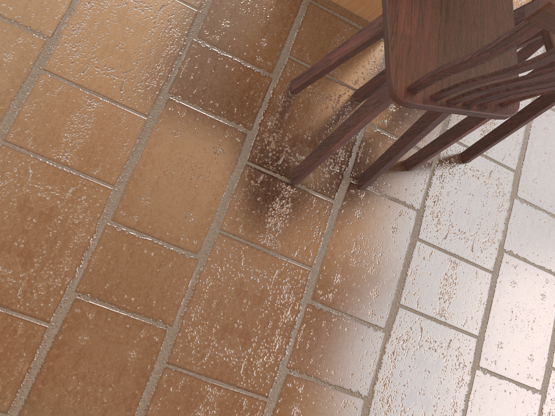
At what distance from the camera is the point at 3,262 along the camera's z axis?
1613 millimetres

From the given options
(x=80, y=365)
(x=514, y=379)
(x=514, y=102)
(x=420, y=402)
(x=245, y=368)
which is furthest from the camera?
(x=514, y=379)

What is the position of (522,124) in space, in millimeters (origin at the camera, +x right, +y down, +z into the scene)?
(948, -322, 1863)

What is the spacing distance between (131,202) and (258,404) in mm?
883

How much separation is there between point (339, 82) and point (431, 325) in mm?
1123

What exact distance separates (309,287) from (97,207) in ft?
2.82

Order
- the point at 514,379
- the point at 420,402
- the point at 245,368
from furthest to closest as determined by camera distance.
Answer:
the point at 514,379 → the point at 420,402 → the point at 245,368

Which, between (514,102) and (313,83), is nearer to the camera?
(514,102)

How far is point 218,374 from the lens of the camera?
1752 millimetres

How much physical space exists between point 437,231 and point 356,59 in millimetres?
849

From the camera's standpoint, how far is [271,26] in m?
2.06

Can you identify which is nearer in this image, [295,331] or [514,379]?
[295,331]

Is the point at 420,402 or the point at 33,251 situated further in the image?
the point at 420,402

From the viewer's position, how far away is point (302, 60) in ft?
6.82

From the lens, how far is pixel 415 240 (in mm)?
2089

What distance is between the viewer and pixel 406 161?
84.1 inches

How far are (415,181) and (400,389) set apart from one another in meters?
0.88

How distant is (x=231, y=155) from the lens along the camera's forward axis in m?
1.91

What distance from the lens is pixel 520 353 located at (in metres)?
2.15

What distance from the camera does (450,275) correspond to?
2.11m

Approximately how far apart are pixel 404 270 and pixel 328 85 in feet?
2.83

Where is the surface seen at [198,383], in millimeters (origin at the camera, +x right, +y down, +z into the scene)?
(-283, 630, 1728)

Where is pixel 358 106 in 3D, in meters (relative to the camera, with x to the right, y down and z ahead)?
(0.36, -0.45, 2.12)
